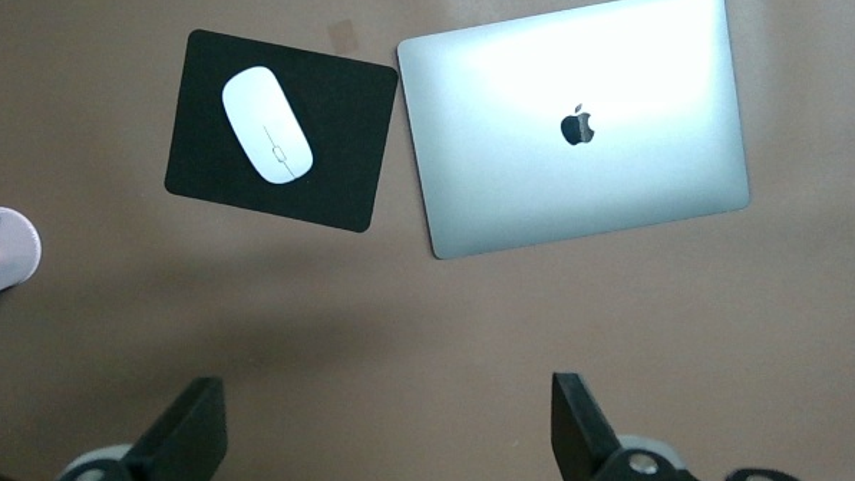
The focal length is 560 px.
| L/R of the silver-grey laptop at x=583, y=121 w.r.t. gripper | Right |
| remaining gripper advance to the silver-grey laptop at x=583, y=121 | 36.5 centimeters |
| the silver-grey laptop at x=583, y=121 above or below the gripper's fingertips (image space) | Above |
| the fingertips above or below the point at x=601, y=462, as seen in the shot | Above |
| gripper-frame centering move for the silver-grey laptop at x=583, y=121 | 15.7 centimeters right, then 8.3 centimeters up |
